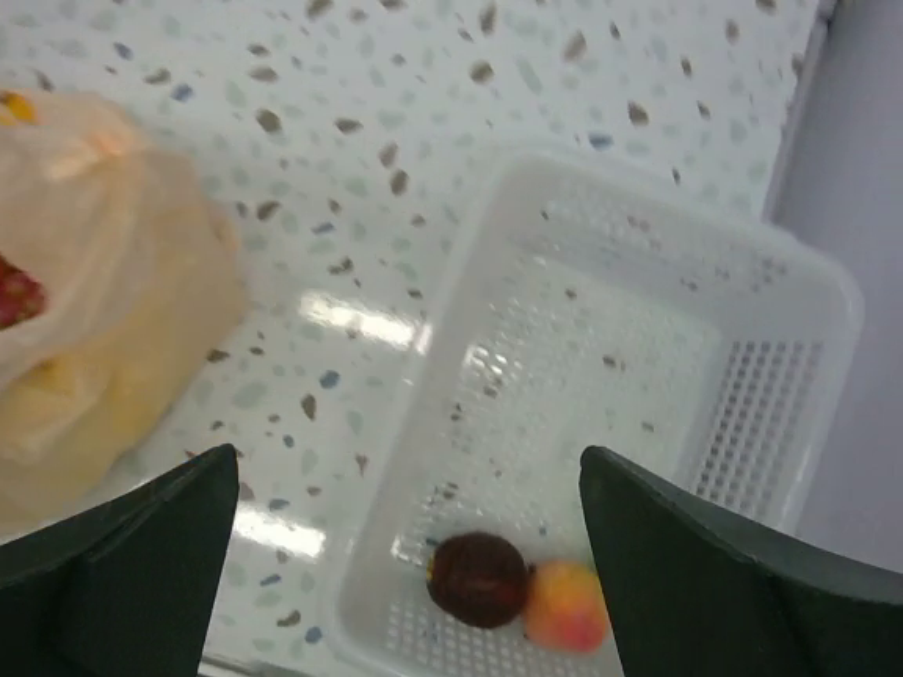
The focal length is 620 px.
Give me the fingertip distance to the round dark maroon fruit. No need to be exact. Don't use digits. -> twenty-nine centimetres
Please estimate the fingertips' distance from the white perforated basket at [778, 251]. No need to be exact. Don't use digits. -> thirty-six centimetres
